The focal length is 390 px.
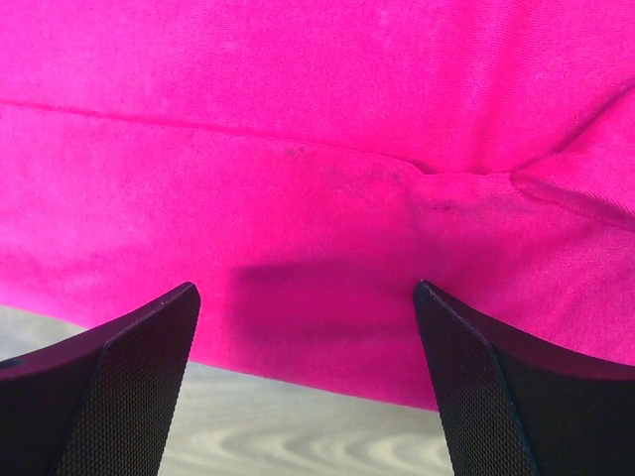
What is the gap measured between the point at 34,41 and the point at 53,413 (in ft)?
0.56

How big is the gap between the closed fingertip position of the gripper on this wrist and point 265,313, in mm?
27

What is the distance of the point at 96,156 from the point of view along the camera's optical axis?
17.0 centimetres

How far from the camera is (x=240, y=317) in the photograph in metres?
0.17

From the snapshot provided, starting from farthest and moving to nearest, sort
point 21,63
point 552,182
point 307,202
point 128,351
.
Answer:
1. point 21,63
2. point 307,202
3. point 552,182
4. point 128,351

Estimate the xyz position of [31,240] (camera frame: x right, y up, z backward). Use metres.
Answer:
(-0.142, 0.000, -0.189)

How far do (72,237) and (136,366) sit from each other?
0.11m

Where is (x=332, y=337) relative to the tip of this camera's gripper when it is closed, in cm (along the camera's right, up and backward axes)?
(1.1, -2.1, -1.3)

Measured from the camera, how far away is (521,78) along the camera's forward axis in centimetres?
12.6

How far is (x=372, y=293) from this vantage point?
153 mm

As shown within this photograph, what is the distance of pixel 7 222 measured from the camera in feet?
0.62

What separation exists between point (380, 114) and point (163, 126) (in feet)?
0.29

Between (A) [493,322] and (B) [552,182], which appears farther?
(B) [552,182]

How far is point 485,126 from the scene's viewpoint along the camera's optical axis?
0.13 m

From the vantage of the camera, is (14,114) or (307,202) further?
(14,114)

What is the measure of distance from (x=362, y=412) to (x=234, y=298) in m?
0.07

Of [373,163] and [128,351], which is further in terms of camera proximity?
[373,163]

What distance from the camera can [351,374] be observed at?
16.2cm

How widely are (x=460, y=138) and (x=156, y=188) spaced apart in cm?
12.4

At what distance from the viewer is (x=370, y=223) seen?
0.15 metres

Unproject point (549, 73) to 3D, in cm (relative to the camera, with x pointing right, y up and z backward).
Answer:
(7.3, 5.3, -12.3)

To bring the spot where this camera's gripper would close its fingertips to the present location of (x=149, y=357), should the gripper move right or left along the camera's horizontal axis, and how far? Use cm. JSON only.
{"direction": "left", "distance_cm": 4.2}

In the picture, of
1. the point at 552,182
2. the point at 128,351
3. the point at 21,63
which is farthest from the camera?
the point at 21,63

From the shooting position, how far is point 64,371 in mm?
74

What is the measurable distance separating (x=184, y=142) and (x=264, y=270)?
0.203 ft

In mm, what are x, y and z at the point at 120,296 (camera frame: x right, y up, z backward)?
(-94, -26, -183)

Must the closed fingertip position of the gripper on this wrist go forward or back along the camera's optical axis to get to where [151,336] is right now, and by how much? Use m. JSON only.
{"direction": "back", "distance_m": 0.039}
